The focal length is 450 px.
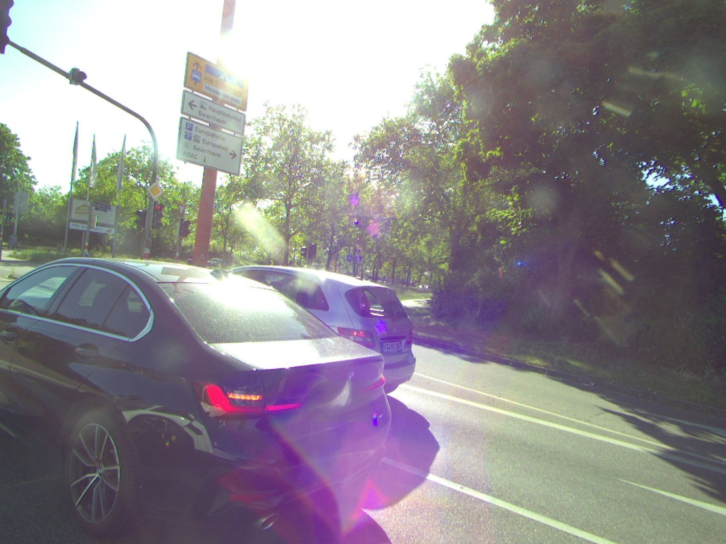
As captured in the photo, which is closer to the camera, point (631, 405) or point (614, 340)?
point (631, 405)

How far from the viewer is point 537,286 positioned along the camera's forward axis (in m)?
15.4

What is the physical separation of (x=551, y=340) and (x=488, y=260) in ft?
33.9

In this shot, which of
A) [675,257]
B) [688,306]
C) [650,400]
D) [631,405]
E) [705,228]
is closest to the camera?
[631,405]

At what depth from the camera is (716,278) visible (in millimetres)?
14090

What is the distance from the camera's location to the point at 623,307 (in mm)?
13148

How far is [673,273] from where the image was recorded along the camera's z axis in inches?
593

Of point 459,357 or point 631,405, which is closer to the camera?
point 631,405

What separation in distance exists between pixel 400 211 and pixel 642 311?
64.8 feet

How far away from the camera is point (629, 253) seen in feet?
52.6

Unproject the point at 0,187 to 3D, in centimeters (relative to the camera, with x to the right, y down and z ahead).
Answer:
(-4174, -936, 5153)

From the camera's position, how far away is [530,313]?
1518 cm

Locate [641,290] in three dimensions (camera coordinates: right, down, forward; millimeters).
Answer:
(8016, 530, 12951)

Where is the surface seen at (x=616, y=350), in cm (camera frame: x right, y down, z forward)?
(681, 204, 1201)

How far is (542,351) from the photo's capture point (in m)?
12.7

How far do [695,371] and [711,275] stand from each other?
4457 millimetres

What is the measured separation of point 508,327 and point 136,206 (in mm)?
35665

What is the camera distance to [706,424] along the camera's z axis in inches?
297

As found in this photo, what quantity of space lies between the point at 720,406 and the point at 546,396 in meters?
3.47

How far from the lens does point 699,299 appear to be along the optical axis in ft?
43.7

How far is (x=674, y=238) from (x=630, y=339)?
5536 millimetres

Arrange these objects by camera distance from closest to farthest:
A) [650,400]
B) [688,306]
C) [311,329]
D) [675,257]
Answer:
[311,329] → [650,400] → [688,306] → [675,257]

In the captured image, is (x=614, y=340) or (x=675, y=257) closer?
(x=614, y=340)
